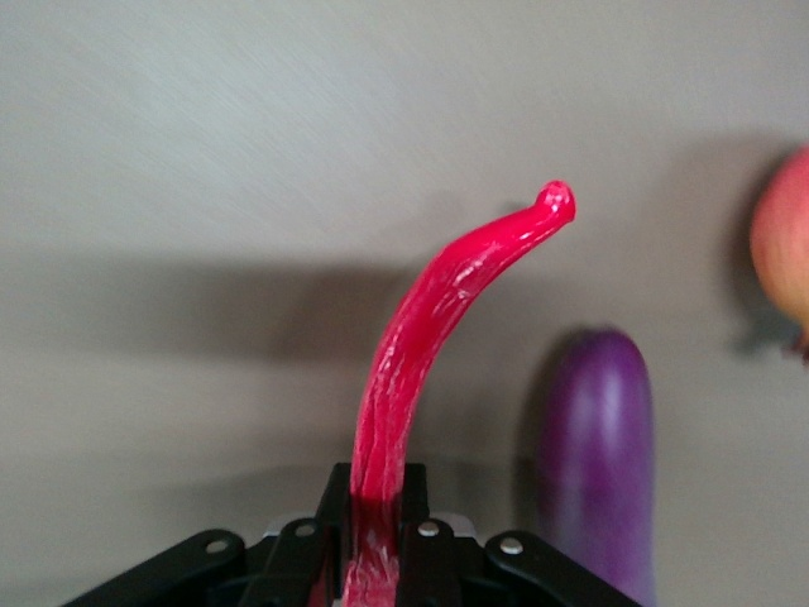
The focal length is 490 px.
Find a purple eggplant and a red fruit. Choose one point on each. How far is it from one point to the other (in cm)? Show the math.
Purple eggplant: pixel (594, 469), depth ≈ 15.0 cm
Red fruit: pixel (784, 253), depth ≈ 15.4 cm
Difference in the image plane ≈ 9.1 cm
Depth difference = 15.4 − 15.0 = 0.4 cm
Total distance = √(difference in the image plane² + depth difference²) = √(9.1² + 0.4²) = 9.1 cm
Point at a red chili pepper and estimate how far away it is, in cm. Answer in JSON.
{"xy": [430, 329], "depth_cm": 13.6}
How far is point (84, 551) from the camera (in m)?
0.15
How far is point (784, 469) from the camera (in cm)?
20.9
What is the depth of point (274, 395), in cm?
15.5
